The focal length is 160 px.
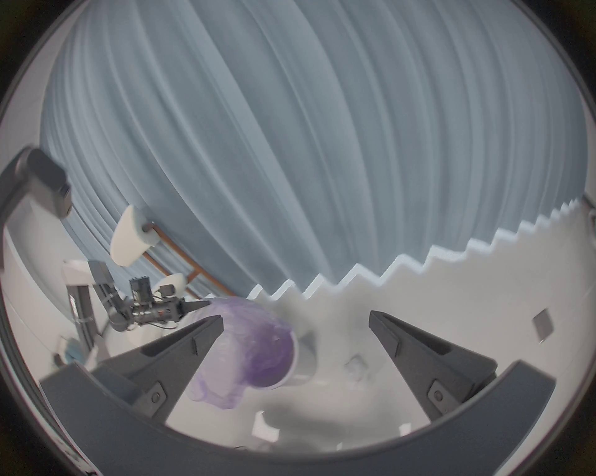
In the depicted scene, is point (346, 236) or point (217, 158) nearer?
point (217, 158)

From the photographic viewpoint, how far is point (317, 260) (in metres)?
0.69

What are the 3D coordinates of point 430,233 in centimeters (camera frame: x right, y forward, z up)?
(48.4, 48.6, 2.1)

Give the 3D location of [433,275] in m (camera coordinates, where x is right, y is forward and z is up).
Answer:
(0.555, 0.531, -0.147)

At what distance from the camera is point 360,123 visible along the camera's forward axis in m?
0.32

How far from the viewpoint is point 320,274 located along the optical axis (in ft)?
2.71

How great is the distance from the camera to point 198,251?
2.269 feet

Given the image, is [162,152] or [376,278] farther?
[376,278]

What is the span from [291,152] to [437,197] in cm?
46.9

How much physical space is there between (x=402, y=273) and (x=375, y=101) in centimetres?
64.1

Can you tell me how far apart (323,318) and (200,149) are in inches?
30.35

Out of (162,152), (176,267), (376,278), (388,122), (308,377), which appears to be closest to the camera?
(388,122)

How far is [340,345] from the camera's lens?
0.54m

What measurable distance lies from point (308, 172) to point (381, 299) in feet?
1.82

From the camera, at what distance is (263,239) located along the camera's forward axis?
1.895 ft

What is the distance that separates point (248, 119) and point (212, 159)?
16.1cm

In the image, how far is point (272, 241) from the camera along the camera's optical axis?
60.3 cm

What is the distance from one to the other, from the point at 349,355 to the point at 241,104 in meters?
0.85

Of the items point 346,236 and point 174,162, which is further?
point 346,236

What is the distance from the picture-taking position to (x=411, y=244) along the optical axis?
57.2 centimetres

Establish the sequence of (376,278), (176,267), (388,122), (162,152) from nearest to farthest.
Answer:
(388,122), (162,152), (376,278), (176,267)

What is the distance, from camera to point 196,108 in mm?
337

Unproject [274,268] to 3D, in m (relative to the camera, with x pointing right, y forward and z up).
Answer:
(-0.122, 0.829, -0.149)
